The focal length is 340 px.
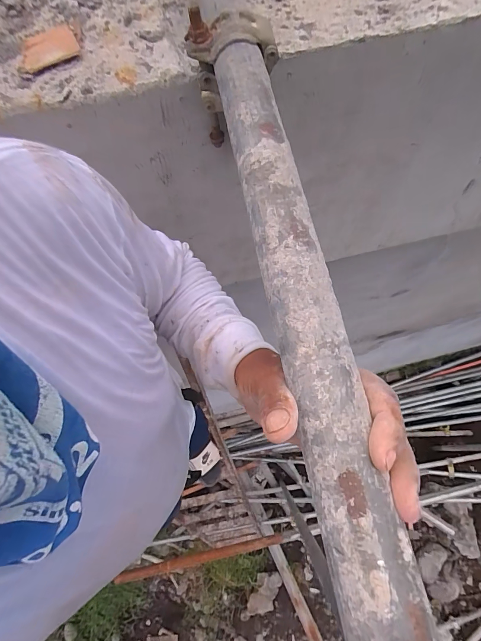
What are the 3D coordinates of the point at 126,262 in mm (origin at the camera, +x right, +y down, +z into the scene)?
(-90, -46, 265)

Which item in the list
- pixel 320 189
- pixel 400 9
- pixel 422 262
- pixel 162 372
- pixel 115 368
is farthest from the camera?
pixel 422 262

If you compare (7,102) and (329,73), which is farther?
(329,73)

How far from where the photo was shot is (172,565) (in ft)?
5.581

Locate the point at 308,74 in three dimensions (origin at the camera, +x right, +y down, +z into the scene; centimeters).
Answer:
(8.1, -29.3, 40.0)

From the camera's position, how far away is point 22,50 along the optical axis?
0.388 meters

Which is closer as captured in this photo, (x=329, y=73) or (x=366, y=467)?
(x=366, y=467)

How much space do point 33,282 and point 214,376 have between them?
192 millimetres

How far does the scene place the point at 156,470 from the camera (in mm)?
321

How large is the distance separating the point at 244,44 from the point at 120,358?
0.301m

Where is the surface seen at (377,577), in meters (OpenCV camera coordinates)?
(0.068, 0.128, 0.167)

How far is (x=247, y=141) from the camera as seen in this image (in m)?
0.271

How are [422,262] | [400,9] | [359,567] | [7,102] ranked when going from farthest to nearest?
[422,262], [400,9], [7,102], [359,567]

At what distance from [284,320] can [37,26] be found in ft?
1.570

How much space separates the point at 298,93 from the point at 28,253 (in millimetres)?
391

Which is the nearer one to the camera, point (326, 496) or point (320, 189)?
point (326, 496)

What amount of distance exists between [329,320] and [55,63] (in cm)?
42.0

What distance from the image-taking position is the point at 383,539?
0.173 metres

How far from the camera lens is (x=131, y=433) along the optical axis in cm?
27.3

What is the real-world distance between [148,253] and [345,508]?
0.821 feet

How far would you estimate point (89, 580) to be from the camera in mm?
270

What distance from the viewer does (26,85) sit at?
0.371 m

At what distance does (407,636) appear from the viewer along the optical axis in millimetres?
158
